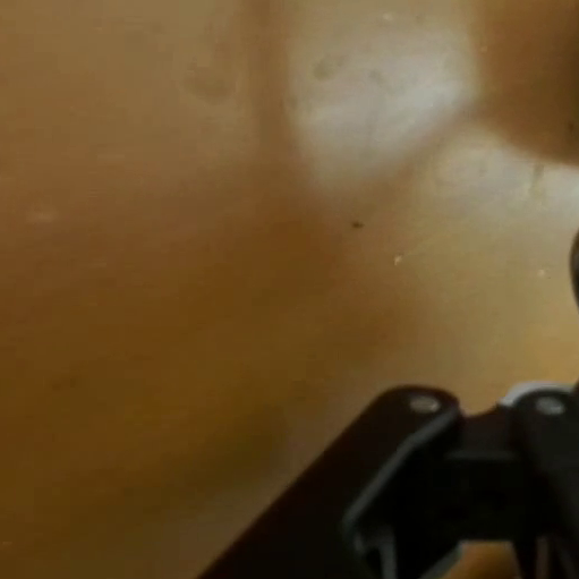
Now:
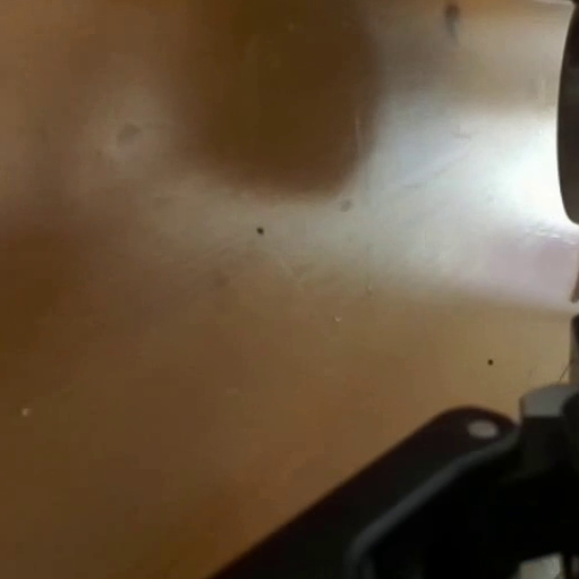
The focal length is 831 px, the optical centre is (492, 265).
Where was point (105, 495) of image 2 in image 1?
[445, 343]
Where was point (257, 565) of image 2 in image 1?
on the gripper
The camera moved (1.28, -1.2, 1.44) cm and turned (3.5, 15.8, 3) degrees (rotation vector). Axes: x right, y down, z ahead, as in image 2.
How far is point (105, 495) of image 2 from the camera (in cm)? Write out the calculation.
Match in image 1: (445, 343)
Lens distortion: small
Without the rotation = (445, 343) rotated by (-3.5, -15.8, -3) degrees = (210, 409)
Disparity in x = 210 - 105 = 105 px
Pixels from centre = 210 - 492 = -282 px
Depth = (focal length · move right - pixels from centre · move ahead) / disparity = (831 · 1.28 - (-282) · 1.44) / 105 = (1063.68 - (-406.08)) / 105 = 1469.76 / 105 = 14.0 cm
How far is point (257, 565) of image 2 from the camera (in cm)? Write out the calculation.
Match in image 1: it moves with the camera, so can't triangulate
Depth by eye ≈ 9.1 cm
